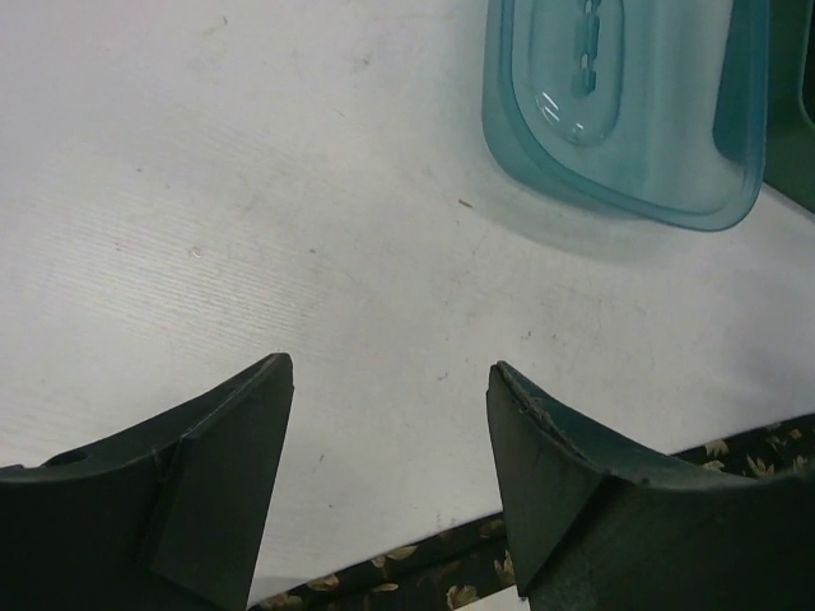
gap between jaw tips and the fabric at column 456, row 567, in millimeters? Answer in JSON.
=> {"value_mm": 254}
